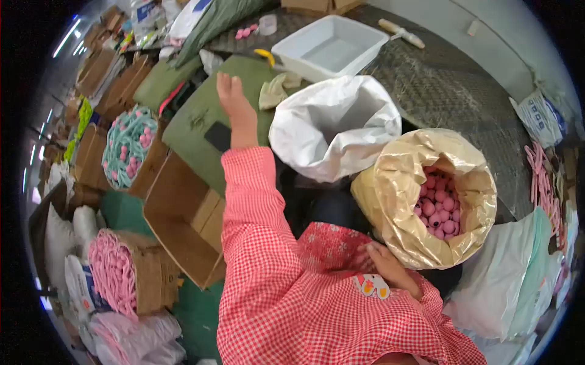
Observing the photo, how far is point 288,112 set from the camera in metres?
0.493

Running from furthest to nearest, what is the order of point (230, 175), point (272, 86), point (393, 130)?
1. point (272, 86)
2. point (393, 130)
3. point (230, 175)

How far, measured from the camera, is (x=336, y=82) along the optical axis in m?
0.471

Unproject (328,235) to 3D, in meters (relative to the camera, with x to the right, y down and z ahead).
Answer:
(0.060, 0.129, 0.499)

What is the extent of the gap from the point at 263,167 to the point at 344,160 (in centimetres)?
24.6

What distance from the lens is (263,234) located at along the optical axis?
0.282 m

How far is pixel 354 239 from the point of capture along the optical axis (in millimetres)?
512

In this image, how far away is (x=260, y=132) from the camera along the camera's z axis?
56.7cm

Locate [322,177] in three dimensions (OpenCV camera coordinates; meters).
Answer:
(0.042, -0.029, 0.504)

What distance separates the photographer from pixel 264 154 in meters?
0.360

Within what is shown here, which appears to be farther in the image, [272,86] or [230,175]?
[272,86]

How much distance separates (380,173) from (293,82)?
1.525ft

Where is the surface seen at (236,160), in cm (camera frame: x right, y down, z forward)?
(-13.3, -5.4, 33.3)

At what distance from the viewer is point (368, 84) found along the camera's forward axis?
449mm

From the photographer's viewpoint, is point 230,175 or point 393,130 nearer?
point 230,175

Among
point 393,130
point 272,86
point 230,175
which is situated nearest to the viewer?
point 230,175

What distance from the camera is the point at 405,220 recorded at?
31.9cm

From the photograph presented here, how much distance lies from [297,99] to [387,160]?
32.0 cm

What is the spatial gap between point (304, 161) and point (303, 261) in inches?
10.79

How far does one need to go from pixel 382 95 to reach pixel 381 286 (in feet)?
1.563

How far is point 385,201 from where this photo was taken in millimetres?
337

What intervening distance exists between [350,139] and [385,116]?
5.06 inches
